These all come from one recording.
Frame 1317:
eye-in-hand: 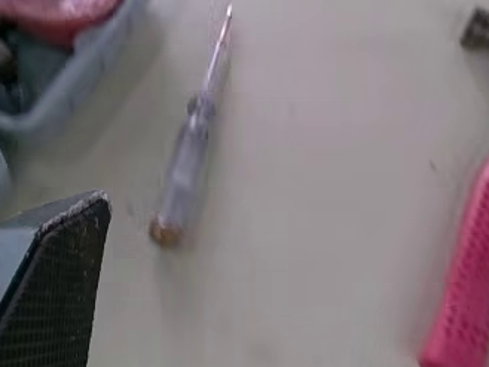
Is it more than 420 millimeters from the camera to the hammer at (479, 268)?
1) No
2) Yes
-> 1
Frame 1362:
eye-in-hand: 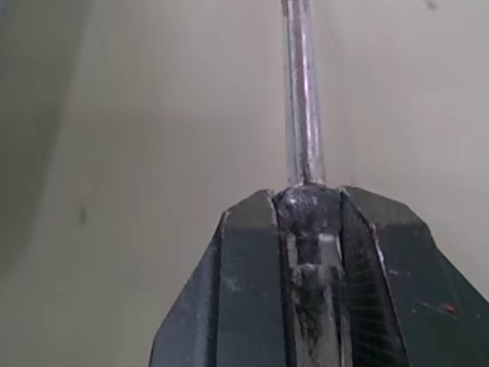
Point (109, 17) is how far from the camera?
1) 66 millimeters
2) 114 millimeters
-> 2
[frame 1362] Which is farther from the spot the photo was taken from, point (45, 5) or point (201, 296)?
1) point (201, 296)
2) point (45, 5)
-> 2
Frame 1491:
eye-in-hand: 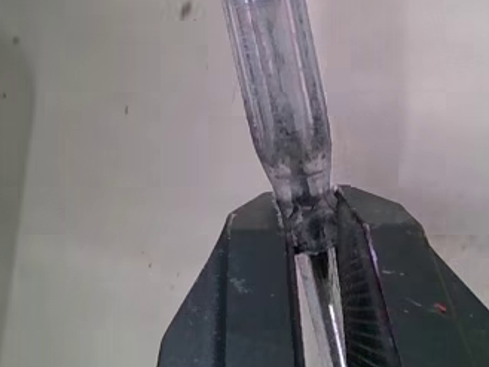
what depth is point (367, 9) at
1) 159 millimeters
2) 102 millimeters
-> 2
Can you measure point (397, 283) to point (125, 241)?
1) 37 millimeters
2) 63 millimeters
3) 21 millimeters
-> 2
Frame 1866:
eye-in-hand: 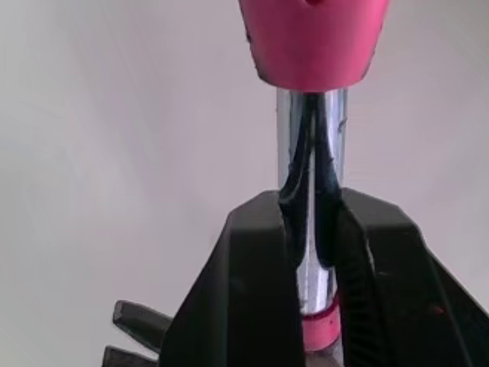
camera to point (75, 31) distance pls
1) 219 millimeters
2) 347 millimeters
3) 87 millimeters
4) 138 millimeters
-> 4
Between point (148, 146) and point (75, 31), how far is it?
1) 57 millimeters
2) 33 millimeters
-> 2
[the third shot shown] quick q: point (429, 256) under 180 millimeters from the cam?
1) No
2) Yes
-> 2
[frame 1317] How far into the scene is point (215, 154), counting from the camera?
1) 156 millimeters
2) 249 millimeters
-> 2
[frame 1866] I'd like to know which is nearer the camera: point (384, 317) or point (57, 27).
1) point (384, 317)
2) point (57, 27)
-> 1
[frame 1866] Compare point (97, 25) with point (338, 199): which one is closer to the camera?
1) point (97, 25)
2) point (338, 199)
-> 2
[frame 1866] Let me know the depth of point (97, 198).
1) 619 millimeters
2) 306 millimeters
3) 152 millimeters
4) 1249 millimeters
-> 3
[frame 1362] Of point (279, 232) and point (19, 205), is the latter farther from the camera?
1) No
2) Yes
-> 2
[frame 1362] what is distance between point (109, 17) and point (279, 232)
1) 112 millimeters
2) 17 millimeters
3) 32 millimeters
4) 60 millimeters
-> 4
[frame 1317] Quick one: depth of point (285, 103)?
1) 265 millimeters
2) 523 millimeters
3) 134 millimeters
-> 1
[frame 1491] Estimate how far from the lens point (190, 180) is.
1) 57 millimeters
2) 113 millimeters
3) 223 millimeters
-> 2
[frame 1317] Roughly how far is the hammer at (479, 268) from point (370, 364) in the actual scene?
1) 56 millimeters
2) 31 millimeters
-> 1
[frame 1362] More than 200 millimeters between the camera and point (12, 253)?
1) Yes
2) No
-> 2
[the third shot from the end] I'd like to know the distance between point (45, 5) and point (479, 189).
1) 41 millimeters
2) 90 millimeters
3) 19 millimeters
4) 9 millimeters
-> 2
